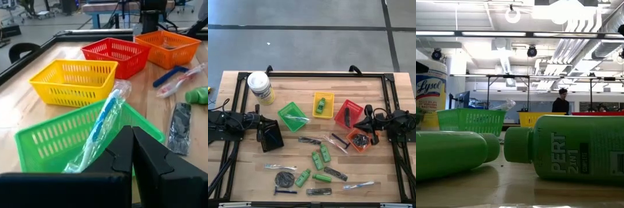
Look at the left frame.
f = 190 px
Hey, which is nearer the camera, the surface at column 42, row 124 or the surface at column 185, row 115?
The surface at column 42, row 124
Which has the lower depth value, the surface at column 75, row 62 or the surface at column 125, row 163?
The surface at column 125, row 163
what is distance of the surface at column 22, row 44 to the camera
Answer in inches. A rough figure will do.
24 inches
